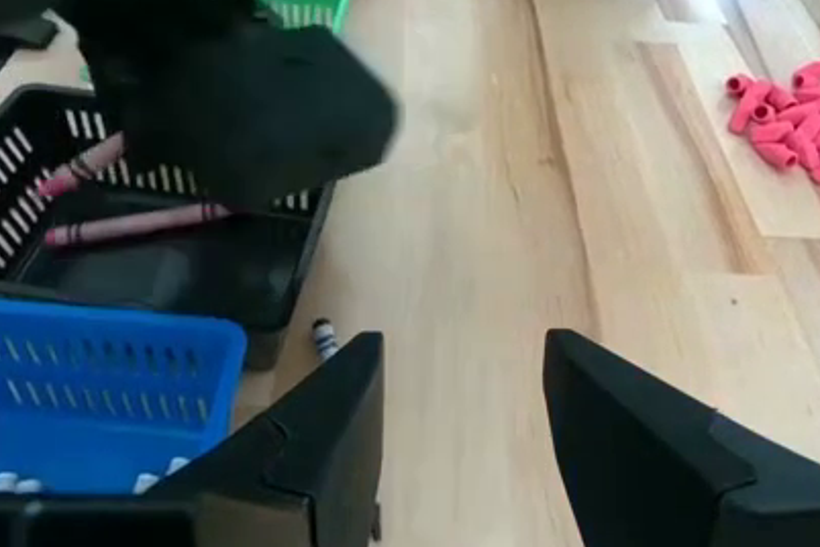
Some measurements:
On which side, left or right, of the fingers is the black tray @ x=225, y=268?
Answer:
left
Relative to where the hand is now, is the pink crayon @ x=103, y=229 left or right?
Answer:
left
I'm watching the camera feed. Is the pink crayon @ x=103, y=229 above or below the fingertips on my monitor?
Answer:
above
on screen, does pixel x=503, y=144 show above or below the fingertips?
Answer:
above
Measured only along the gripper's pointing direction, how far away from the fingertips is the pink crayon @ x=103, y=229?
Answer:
around 19.1cm
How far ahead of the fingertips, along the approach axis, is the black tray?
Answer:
around 18.1cm
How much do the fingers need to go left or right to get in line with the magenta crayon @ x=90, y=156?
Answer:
left 15.6cm
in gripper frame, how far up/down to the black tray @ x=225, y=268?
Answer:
down 6.2cm
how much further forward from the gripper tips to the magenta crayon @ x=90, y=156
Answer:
around 19.7cm
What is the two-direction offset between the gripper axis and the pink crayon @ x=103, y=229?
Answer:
left 15.3cm, down 4.7cm
